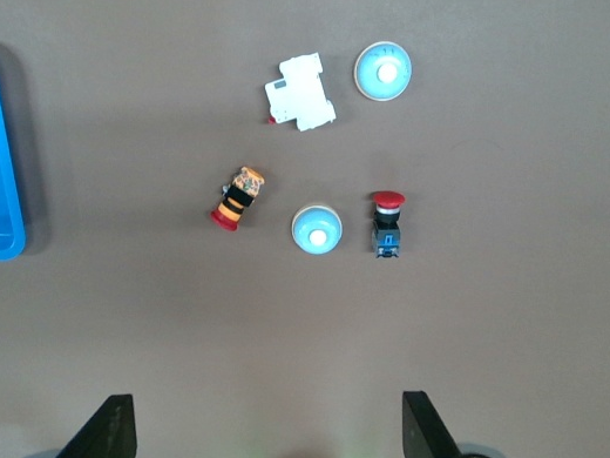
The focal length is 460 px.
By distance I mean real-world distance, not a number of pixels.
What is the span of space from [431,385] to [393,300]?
158 mm

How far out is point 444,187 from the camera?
574 mm

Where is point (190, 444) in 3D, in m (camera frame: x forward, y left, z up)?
(0.712, 0.182, -0.343)

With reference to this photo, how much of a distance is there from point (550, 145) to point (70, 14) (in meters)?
0.582

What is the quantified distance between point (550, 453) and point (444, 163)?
1.689 ft

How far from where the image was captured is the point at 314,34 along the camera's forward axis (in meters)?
0.515

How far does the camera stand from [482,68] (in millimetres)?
527

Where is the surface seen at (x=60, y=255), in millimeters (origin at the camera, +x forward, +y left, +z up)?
(602, 329, -36)

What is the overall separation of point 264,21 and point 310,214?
0.226 meters

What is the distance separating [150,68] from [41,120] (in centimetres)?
15.1

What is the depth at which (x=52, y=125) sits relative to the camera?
21.44 inches

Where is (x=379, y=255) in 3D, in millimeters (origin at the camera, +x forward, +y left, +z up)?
(572, -93, -33)

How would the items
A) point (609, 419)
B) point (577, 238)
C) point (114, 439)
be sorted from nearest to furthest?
point (114, 439), point (577, 238), point (609, 419)

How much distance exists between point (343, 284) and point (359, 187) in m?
0.137

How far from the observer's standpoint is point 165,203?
1.901 ft

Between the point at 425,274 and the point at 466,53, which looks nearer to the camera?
the point at 466,53

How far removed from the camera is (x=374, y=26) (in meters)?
0.512

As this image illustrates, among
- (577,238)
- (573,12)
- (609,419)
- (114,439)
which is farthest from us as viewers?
(609,419)

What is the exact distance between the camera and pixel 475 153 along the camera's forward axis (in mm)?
560

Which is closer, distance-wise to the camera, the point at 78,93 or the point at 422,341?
the point at 78,93

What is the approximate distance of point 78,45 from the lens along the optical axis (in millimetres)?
516

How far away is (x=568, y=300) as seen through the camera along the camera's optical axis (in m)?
0.627
